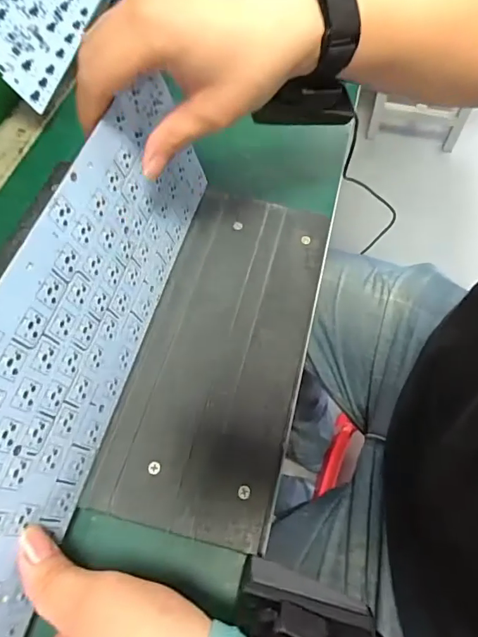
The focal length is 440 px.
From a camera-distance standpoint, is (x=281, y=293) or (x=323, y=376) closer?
(x=281, y=293)

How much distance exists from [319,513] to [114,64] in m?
0.459

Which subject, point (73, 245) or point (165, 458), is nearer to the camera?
point (73, 245)

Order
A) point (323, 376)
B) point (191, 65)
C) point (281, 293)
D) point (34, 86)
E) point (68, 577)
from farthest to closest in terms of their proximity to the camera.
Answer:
point (323, 376) → point (34, 86) → point (281, 293) → point (68, 577) → point (191, 65)

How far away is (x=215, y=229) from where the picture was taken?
0.363m

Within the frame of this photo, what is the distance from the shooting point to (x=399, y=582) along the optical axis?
1.297ft

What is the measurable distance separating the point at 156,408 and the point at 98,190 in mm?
148

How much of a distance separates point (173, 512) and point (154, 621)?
73mm

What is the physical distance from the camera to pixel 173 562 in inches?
11.59

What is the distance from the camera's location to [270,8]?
22.7 centimetres

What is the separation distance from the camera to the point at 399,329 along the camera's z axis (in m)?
0.500

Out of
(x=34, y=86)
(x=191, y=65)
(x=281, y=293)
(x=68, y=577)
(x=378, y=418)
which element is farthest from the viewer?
(x=378, y=418)

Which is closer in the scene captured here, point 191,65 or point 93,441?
point 191,65

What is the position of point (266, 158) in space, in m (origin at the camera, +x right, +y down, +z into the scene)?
(0.027, -0.153, 0.399)

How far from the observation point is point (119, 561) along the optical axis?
29.5 centimetres

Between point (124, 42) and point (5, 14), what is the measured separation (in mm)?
261

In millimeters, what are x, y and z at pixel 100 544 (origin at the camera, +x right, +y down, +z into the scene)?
(-81, 132, 294)

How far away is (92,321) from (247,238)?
0.141m

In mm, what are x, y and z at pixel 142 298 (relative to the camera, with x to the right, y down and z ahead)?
(-66, -17, 318)

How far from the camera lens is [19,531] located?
250 mm

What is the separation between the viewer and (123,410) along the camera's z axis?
31.5cm

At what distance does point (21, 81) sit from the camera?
0.392 m

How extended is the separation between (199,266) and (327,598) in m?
0.227
